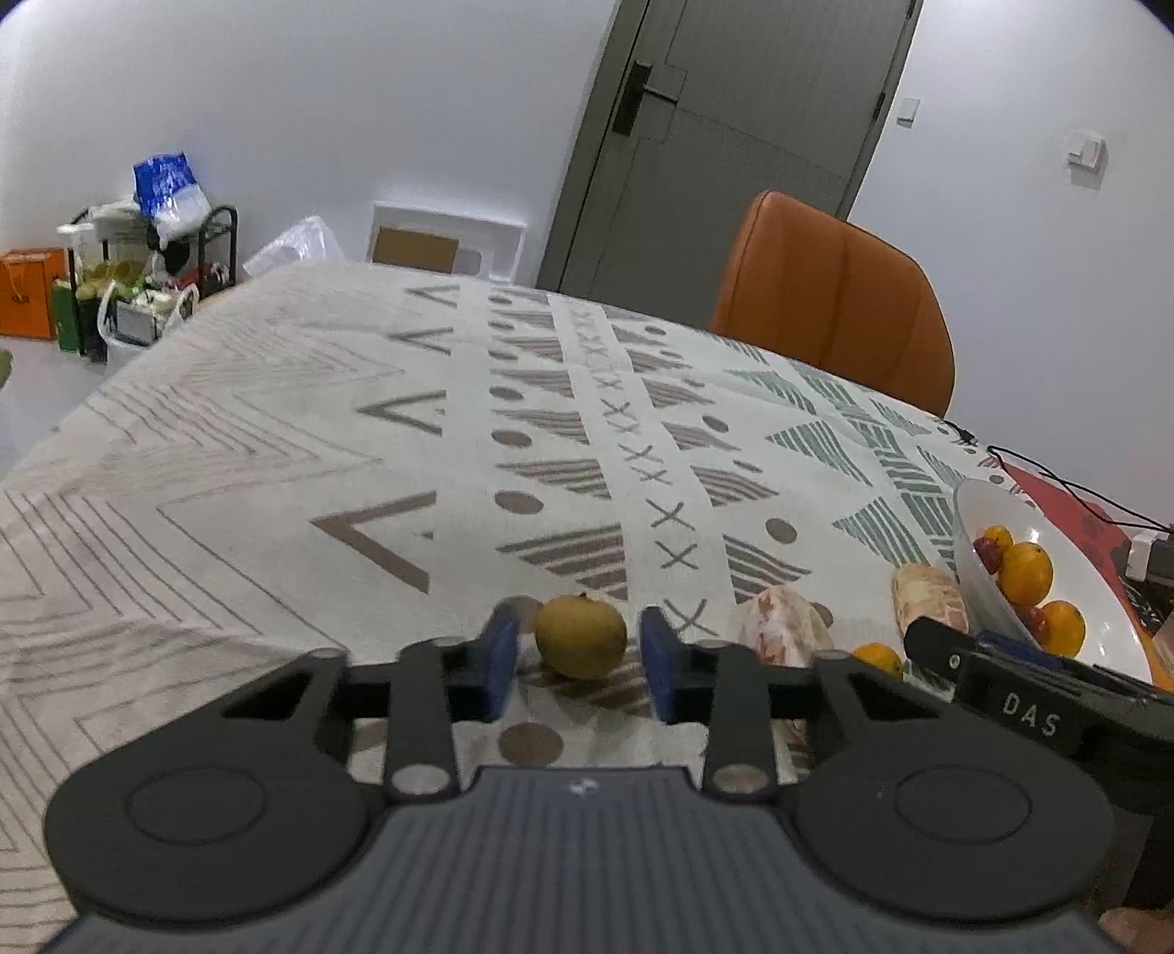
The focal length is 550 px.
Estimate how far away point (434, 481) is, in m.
0.207
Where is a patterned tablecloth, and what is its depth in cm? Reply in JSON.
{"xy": [294, 478], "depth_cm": 18.8}
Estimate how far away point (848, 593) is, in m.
0.230
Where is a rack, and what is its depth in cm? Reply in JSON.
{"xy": [147, 279], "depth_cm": 113.0}
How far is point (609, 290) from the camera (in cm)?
159.9
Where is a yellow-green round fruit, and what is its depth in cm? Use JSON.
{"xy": [580, 635], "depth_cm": 15.5}
